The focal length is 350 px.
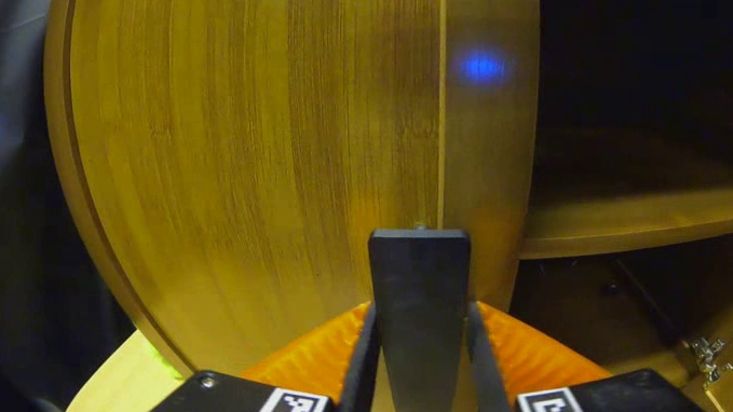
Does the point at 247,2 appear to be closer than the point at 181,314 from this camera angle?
Yes

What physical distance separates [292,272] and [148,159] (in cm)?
9.3

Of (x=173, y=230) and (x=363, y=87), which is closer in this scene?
(x=363, y=87)

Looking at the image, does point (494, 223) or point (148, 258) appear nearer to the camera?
point (494, 223)

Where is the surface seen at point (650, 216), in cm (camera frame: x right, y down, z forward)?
(14.7, 1.3, 13.7)

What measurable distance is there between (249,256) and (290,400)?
0.305 feet

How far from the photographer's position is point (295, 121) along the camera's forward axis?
4.71 inches

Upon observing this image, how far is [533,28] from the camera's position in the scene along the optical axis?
88mm

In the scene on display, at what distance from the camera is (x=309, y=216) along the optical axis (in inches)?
5.46

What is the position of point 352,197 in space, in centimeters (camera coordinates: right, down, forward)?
(-0.5, -0.3, 13.0)

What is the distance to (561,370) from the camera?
0.081 m

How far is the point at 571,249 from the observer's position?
137 millimetres

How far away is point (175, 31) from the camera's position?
0.110 m

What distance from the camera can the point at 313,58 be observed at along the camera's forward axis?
0.107 meters

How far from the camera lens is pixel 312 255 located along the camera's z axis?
0.149m

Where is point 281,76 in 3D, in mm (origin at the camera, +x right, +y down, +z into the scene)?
(-32, -51, 112)

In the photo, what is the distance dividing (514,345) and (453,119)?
0.089 m

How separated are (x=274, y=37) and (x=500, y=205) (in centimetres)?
10.8

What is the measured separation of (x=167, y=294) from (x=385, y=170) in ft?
0.597

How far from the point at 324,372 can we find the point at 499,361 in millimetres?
53

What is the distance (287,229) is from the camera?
144 mm
